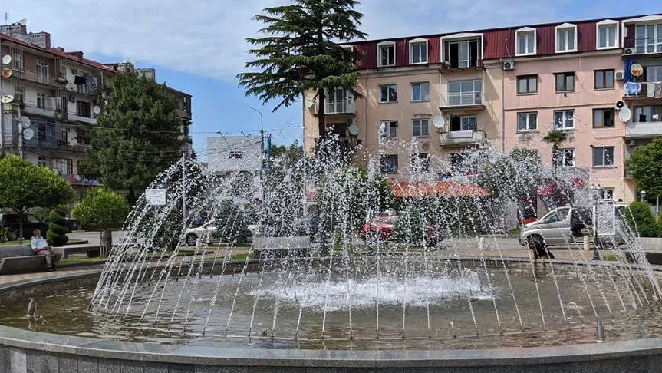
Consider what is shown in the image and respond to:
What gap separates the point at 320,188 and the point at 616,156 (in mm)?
22264

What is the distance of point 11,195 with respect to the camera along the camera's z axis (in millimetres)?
28990

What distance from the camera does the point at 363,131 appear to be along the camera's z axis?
47142mm

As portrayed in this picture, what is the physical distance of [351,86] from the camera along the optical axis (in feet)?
130

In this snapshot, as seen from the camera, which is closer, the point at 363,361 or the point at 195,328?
the point at 363,361

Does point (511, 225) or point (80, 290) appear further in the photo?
point (511, 225)

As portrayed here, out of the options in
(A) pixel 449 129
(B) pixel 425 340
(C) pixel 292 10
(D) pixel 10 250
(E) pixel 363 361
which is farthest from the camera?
(A) pixel 449 129

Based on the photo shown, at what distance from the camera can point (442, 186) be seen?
35.6m

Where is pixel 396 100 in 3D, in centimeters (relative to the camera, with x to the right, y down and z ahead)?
(447, -583, 4657)

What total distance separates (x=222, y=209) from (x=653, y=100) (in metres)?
26.9

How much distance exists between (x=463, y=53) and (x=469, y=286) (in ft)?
118

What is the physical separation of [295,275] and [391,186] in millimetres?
21419

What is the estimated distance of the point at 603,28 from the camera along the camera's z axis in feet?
137

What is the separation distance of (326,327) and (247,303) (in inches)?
99.5

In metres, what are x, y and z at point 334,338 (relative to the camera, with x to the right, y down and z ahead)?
(0.04, 1.58, 7.02)

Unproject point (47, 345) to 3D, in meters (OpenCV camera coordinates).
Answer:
(-2.23, 1.26, 5.50)

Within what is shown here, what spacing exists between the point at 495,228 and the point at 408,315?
29954 millimetres

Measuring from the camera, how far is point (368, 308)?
9.24m

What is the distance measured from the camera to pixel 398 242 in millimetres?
24855

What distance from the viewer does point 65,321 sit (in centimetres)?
845

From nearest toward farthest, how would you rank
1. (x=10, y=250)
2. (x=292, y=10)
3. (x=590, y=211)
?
(x=10, y=250)
(x=590, y=211)
(x=292, y=10)

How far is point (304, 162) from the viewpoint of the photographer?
35608mm

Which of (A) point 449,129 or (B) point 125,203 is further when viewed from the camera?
(A) point 449,129
